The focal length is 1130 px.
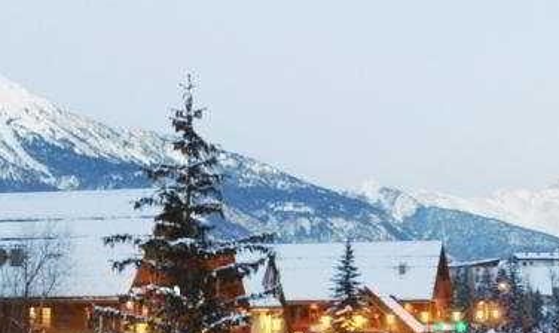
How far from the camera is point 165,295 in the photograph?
21.1 metres

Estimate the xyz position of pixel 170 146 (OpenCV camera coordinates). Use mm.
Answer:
(-1984, -361, 20906)

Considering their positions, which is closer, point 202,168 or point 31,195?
point 202,168

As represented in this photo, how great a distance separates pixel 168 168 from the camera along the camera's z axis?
2146cm

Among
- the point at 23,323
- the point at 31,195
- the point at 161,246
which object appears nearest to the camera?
the point at 161,246

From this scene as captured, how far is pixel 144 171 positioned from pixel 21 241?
4015cm

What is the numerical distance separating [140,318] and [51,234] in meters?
40.5

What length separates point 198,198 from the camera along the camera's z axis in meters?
21.7

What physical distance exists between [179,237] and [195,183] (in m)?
1.07

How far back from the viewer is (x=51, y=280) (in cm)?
5759

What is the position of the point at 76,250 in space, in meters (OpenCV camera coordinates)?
(-10.69, 4.45, 60.61)

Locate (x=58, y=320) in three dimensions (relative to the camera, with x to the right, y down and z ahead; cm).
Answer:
(-1136, 795, 5909)

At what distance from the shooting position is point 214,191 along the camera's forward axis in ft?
71.1

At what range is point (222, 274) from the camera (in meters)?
21.5

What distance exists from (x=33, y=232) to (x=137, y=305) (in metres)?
40.7

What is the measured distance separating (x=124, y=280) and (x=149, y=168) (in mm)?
37553

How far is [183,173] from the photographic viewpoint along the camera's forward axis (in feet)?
70.4

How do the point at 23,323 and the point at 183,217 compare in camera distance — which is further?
the point at 23,323

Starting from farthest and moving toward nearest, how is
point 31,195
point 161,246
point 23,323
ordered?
point 31,195, point 23,323, point 161,246

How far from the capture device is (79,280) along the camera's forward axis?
58.8 m

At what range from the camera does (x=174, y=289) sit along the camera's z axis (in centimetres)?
2123

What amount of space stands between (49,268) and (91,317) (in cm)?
3831
